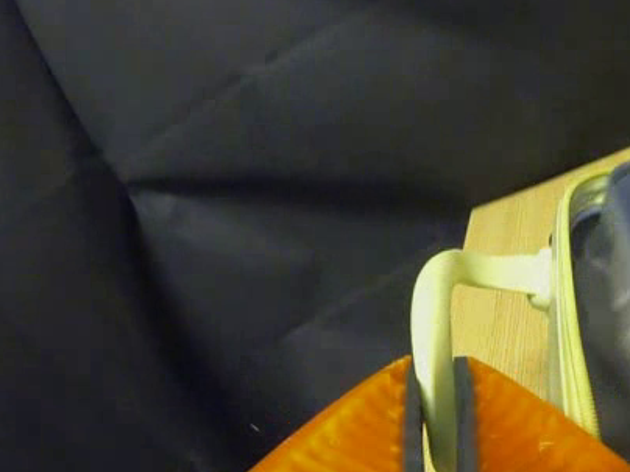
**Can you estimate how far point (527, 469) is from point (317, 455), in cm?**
Looks like 4.2 centimeters.

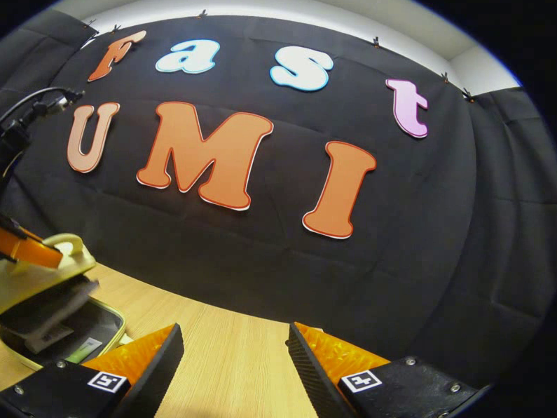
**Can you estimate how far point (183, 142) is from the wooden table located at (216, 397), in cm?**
Looks like 68.4 centimeters.

